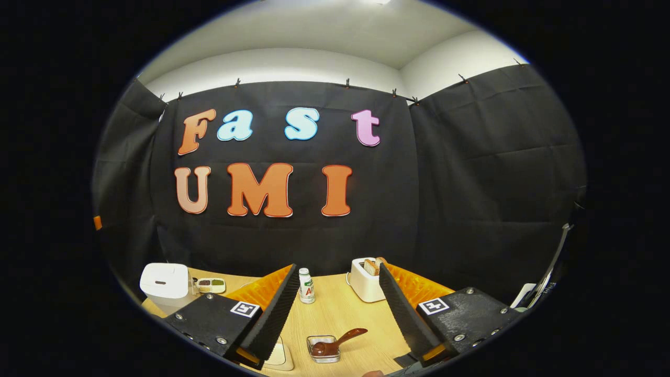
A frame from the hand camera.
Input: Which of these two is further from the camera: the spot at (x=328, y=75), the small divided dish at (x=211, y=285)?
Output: the spot at (x=328, y=75)
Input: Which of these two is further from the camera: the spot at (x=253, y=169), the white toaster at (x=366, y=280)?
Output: the spot at (x=253, y=169)
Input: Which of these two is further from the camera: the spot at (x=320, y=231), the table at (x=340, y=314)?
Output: the spot at (x=320, y=231)
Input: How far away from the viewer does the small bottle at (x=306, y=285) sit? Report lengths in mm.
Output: 511 mm
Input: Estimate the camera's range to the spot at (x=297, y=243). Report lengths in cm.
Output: 85.4 cm
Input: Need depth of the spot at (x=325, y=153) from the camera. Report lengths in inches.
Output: 35.5 in
